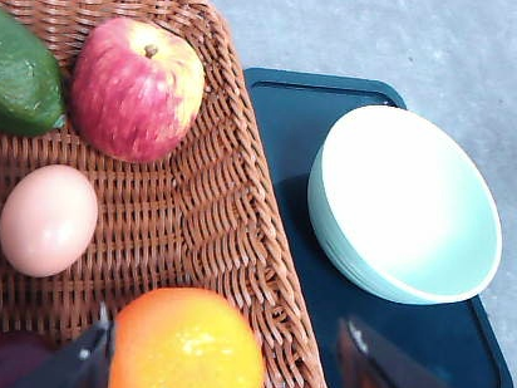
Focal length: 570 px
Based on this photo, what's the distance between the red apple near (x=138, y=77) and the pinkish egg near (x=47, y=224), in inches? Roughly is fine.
roughly 3 in
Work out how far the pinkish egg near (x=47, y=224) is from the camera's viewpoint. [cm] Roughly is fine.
roughly 27 cm
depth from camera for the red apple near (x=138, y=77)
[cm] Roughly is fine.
roughly 29 cm
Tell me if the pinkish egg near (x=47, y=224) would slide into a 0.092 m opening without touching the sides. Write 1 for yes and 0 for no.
1
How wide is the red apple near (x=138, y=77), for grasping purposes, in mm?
roughly 67 mm
